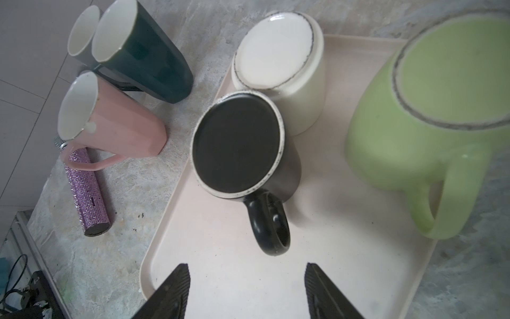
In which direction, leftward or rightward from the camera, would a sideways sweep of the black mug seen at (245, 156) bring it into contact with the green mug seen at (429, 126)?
rightward

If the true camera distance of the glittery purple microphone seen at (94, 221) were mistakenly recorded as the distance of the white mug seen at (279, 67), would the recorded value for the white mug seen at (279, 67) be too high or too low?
too high

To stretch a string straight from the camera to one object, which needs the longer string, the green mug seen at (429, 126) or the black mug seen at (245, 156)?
the black mug

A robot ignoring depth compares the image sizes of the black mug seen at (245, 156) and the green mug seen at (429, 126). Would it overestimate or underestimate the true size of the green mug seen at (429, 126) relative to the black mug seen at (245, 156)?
overestimate

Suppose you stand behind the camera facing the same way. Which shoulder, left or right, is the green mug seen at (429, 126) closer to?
right

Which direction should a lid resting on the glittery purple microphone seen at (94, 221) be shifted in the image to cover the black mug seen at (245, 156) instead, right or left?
right

